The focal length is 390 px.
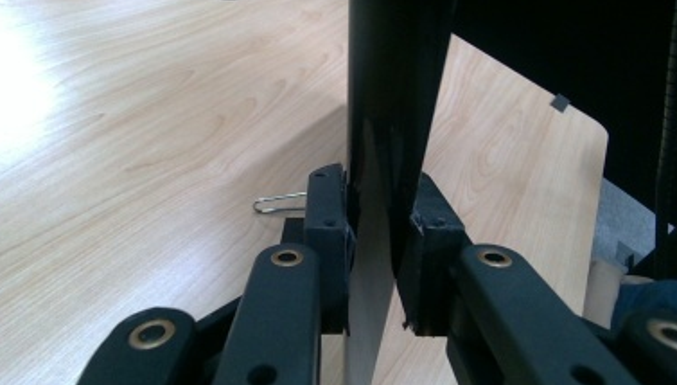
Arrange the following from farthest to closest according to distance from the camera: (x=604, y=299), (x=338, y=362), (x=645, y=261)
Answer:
(x=645, y=261) → (x=604, y=299) → (x=338, y=362)

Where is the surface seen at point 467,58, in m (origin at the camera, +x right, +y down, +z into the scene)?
(0.190, -0.197, 0.578)

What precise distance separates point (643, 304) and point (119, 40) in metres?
0.55

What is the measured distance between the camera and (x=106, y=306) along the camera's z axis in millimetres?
224

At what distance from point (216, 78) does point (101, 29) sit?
12.1cm

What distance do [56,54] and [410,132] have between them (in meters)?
0.38

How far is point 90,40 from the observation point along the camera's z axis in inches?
14.04

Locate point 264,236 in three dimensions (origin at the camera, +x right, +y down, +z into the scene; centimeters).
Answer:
(-5.5, 3.3, 28.7)

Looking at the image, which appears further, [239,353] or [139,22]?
[139,22]

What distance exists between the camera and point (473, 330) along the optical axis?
0.241 ft

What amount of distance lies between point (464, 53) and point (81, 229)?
54.2 centimetres

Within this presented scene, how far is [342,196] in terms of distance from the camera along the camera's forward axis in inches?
3.74

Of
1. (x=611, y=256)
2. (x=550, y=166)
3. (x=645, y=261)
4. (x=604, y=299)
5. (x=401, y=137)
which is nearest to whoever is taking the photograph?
(x=401, y=137)

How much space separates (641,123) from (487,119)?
2.922 feet

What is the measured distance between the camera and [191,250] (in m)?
0.26

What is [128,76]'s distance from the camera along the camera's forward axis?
34.3cm

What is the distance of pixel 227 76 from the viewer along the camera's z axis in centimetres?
38.5

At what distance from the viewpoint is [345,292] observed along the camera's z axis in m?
0.08

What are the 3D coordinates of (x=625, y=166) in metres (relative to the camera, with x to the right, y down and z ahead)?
(0.873, -0.079, 1.203)

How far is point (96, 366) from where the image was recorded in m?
0.05

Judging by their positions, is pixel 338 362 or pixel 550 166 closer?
pixel 338 362

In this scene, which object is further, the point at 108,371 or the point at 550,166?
the point at 550,166

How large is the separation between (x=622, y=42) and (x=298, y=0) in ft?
2.92
